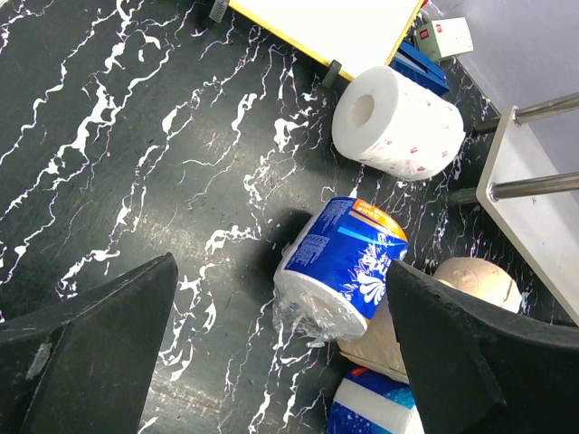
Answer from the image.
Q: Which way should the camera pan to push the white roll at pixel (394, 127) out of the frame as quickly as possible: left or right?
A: Left.
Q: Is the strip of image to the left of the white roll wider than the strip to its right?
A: Yes.
